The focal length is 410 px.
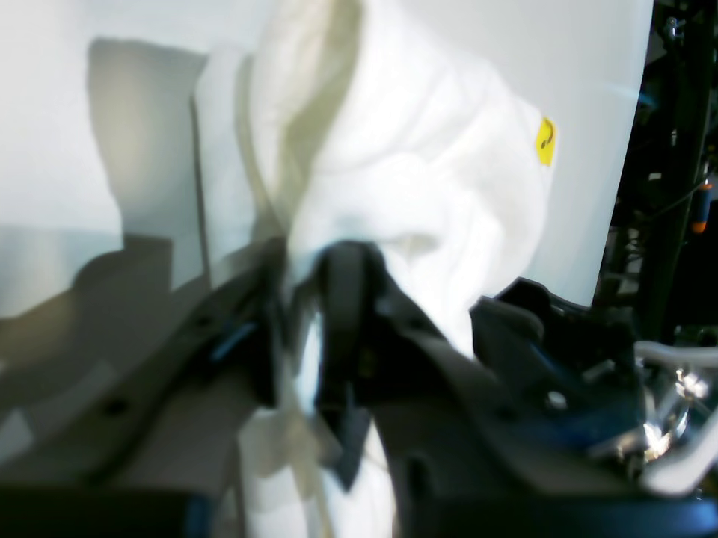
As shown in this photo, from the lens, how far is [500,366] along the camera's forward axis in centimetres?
22.9

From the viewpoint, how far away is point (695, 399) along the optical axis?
215 mm

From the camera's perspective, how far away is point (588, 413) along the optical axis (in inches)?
8.41

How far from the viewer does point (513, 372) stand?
0.745 feet

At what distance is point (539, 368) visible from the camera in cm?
22.5

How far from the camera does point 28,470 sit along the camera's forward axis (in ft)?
0.150
